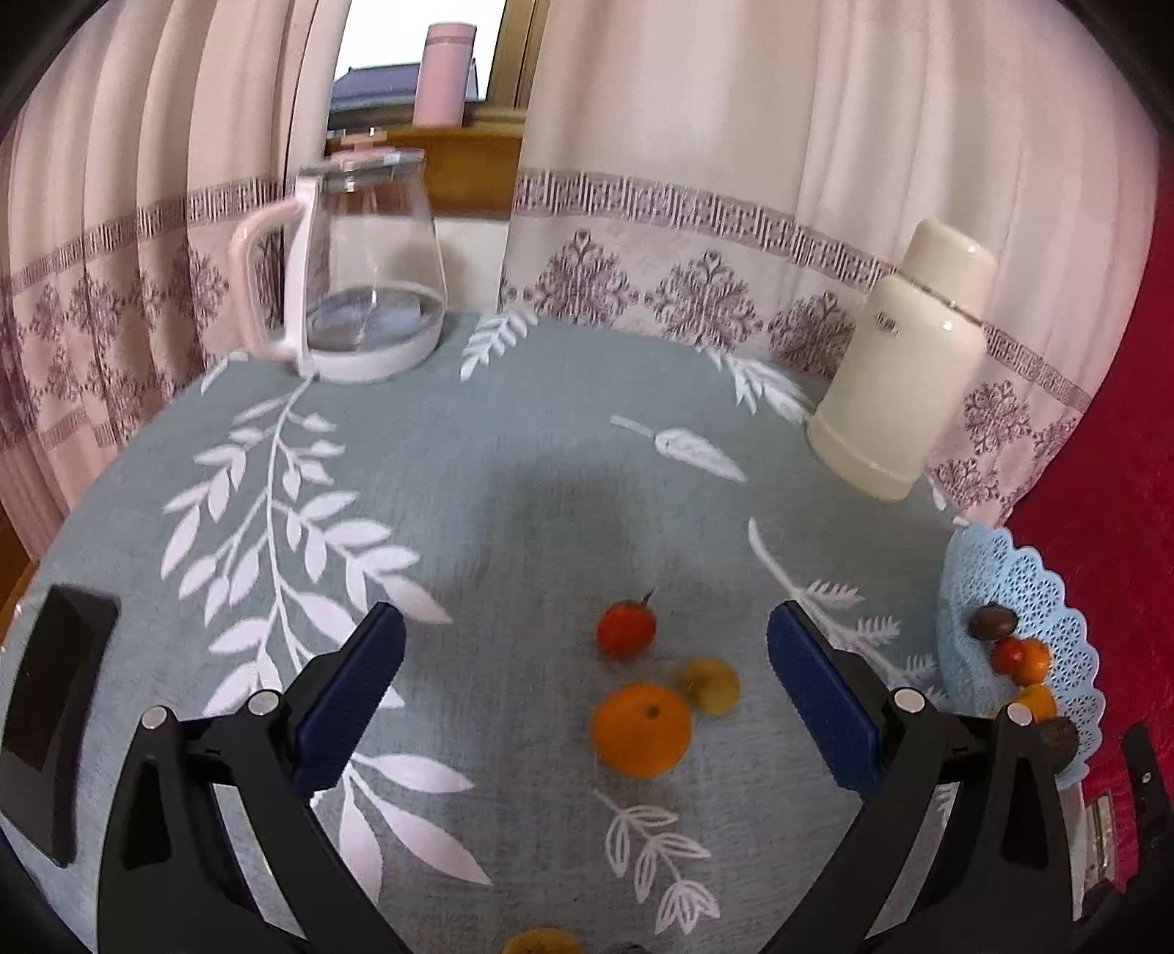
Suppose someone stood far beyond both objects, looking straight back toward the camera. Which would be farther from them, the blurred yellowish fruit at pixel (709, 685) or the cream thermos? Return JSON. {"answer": "the blurred yellowish fruit"}
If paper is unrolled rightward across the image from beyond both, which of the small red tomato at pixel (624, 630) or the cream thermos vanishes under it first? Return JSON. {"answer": "the small red tomato"}
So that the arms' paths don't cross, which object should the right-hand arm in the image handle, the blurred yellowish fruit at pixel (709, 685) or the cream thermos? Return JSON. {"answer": "the cream thermos"}
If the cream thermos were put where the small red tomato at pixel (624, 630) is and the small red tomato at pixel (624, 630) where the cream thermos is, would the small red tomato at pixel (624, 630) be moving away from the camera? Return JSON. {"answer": "yes"}
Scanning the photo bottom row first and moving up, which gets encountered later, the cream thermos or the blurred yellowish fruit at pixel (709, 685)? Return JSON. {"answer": "the cream thermos"}
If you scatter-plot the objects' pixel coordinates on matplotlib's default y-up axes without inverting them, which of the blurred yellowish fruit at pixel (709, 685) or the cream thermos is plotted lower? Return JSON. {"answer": "the cream thermos"}
